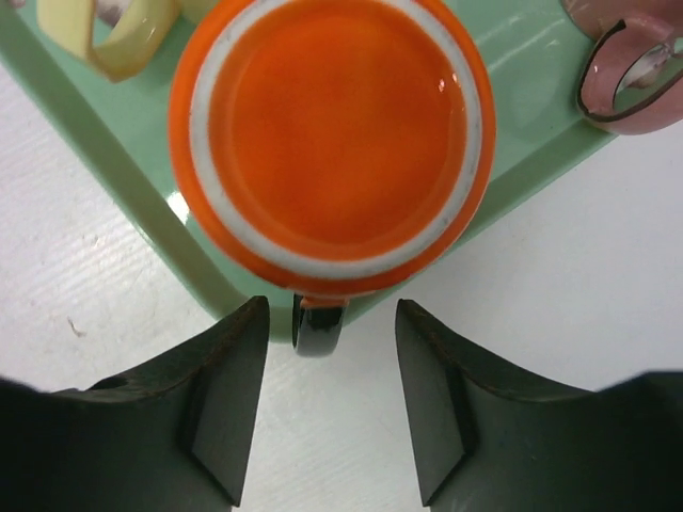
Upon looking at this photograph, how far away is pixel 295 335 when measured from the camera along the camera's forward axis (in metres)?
0.144

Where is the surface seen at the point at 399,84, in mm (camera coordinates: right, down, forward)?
(15, -44, 107)

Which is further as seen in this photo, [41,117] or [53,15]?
[41,117]

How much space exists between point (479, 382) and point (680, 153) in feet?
0.681

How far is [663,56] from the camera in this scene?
192 mm

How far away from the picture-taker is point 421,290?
203 millimetres

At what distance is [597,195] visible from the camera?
0.204 meters

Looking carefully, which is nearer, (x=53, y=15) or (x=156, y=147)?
(x=53, y=15)

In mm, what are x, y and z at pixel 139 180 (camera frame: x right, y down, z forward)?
(-83, -31, 174)

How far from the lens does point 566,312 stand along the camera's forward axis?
21.4 centimetres

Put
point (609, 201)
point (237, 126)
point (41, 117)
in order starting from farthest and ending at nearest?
point (609, 201)
point (41, 117)
point (237, 126)

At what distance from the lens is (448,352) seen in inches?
3.63

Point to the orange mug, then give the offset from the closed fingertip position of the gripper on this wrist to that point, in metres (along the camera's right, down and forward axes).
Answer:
[331, 128], offset (0.001, -0.051, -0.042)

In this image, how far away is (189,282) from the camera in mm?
172

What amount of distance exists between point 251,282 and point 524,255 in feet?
0.434

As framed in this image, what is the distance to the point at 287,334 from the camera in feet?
0.624

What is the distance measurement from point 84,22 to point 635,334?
10.77 inches

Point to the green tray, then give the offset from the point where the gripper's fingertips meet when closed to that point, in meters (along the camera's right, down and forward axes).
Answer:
(117, 160), offset (-0.088, -0.057, 0.021)

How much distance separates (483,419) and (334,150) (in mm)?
72
